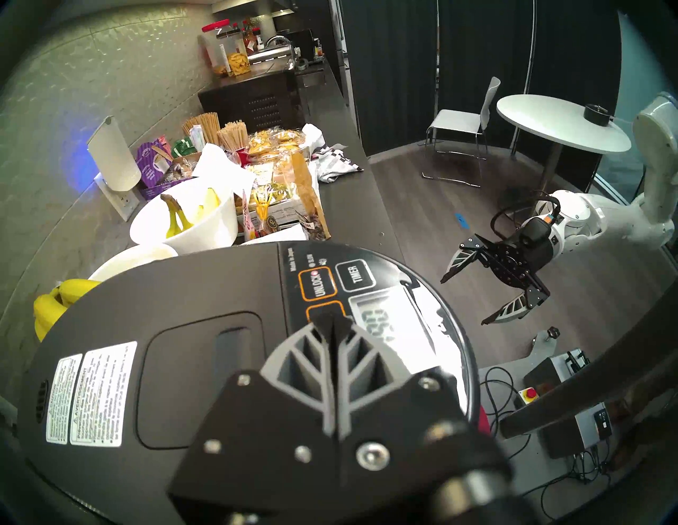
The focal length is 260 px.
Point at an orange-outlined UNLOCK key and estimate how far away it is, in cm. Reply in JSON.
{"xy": [316, 281], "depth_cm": 14.1}
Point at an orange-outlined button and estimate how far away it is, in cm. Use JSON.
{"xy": [340, 303], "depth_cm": 12.9}
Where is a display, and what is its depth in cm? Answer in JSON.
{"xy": [387, 312], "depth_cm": 12.3}
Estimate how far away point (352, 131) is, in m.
1.11
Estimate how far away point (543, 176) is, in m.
1.78
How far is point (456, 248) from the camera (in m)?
1.79
